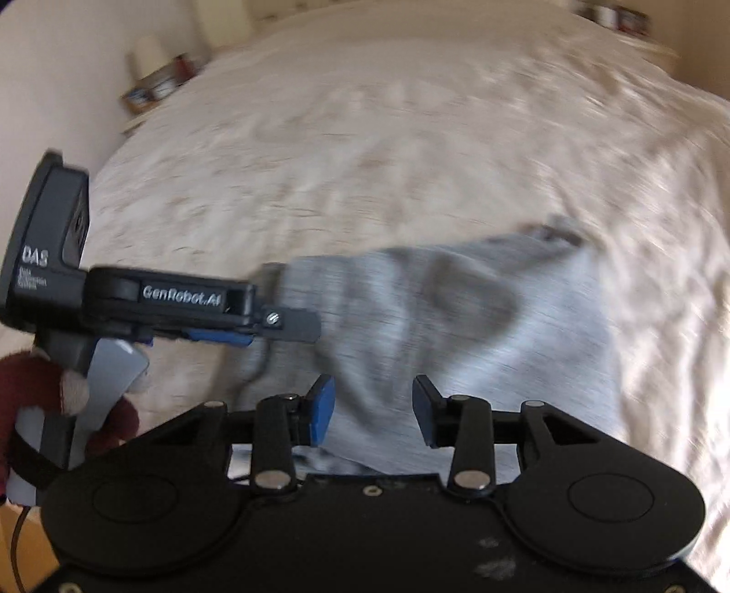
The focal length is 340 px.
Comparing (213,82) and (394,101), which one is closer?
(394,101)

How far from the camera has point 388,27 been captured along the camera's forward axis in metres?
0.923

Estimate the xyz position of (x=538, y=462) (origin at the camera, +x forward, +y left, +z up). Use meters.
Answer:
(0.060, -0.035, -0.032)

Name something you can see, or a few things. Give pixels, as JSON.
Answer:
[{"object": "pants", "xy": [479, 329]}]

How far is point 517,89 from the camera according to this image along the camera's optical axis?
0.506m

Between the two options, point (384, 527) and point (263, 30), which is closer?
point (384, 527)

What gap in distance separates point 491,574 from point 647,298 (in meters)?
0.296

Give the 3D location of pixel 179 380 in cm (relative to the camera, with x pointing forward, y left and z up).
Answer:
(24.8, 16.2, -5.8)

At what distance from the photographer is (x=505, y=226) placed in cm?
29.0

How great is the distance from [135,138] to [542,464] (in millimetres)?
1151

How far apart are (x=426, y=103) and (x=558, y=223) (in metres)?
0.345

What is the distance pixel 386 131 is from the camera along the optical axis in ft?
1.432

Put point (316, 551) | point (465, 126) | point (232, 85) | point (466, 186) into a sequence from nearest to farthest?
point (316, 551) → point (466, 186) → point (465, 126) → point (232, 85)

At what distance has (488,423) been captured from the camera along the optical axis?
8.0 centimetres

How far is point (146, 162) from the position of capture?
57.6cm

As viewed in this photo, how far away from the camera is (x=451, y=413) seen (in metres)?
0.096

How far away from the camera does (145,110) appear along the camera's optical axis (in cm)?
132.3

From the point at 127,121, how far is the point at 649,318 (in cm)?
216.2
